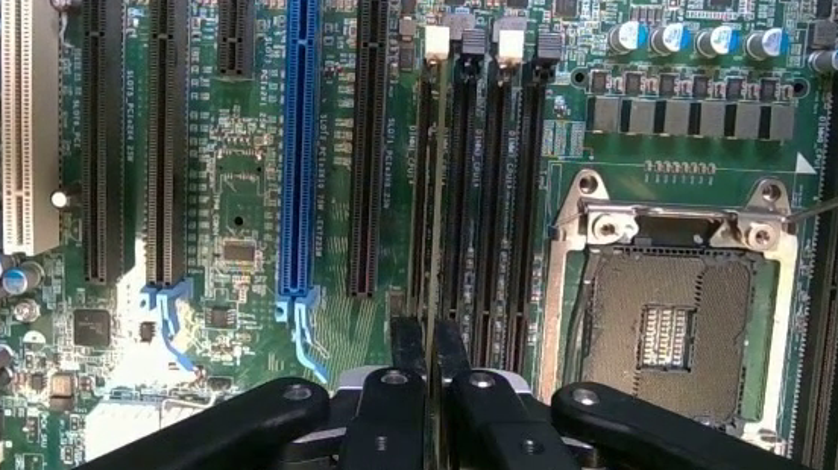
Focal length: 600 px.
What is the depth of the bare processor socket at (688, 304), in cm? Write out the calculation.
Real span ≈ 7.6 cm
Edges: (546, 289), (788, 315)
Apparent span = sqrt((788 - 546)^2 + (315 - 289)^2) = 243 px
Depth = focal length * real span / apparent span = 600 * 7.6 / 243 = 18.8 cm
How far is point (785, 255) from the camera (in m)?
0.181
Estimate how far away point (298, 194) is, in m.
0.177
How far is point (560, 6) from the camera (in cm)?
17.7
